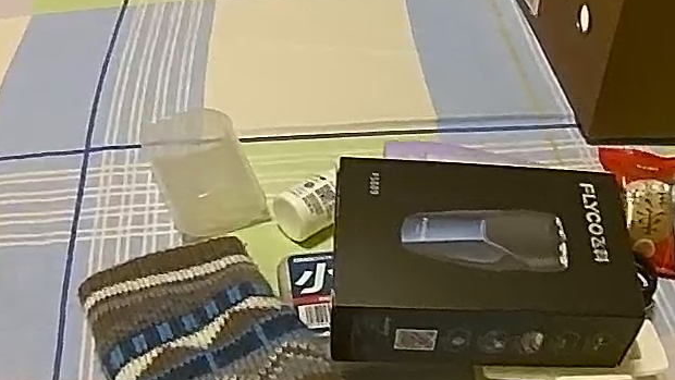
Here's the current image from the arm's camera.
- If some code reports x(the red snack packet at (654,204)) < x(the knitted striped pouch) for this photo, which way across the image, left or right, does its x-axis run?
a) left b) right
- a
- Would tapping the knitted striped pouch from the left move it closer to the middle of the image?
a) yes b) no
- a
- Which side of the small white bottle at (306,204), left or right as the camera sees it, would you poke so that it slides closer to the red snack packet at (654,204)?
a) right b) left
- b
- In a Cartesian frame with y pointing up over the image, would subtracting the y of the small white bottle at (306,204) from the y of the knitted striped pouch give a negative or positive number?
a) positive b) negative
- b
